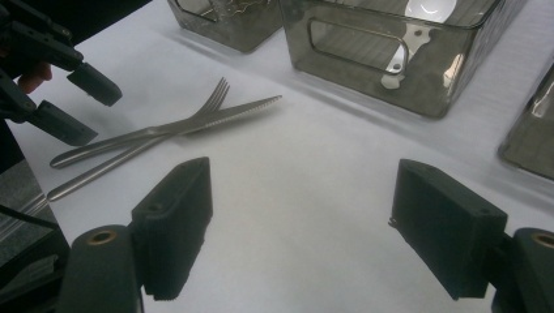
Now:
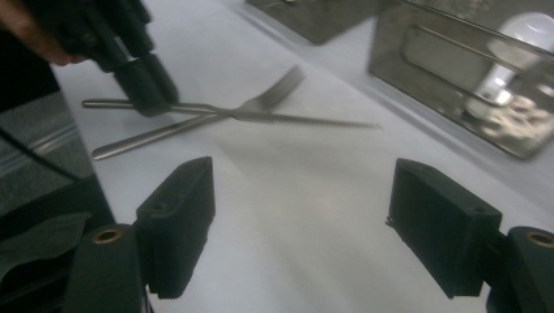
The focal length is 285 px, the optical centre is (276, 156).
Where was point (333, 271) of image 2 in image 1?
[272, 257]
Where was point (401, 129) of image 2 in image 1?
[328, 114]
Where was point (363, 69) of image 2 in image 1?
[291, 66]
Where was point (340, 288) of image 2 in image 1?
[279, 271]
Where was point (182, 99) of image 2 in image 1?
[130, 130]
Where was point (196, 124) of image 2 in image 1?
[141, 149]
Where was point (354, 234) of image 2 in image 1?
[290, 219]
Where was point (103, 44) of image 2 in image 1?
moved
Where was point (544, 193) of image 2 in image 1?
[458, 145]
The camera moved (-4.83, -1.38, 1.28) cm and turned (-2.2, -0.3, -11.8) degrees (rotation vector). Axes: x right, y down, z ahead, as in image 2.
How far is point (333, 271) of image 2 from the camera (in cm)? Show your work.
Same point in image 1: (272, 257)
Lens distortion: small
Corrected for the turn = (272, 257) rotated by (2.2, 0.3, 11.8) degrees = (254, 242)
Shift in x = 254 − 333 = -79 px
Pixels from centre = 254 − 276 = -22 px
Depth = (focal length × move right − pixels from centre × move ahead) / shift = (285 × (-4.83) − (-22) × 1.28) / (-79) = (-1376.55 − (-28.16)) / (-79) = -1348.39 / (-79) = 17.1 cm
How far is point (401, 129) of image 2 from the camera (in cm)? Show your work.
Same point in image 1: (328, 114)
Lens distortion: small
Corrected for the turn = (328, 114) rotated by (2.2, 0.3, 11.8) degrees = (339, 115)
Shift in x = 339 − 401 = -62 px
Pixels from centre = 339 − 276 = 63 px
Depth = (focal length × move right − pixels from centre × move ahead) / shift = (285 × (-4.83) − 63 × 1.28) / (-62) = (-1376.55 − 80.64) / (-62) = -1457.19 / (-62) = 23.5 cm
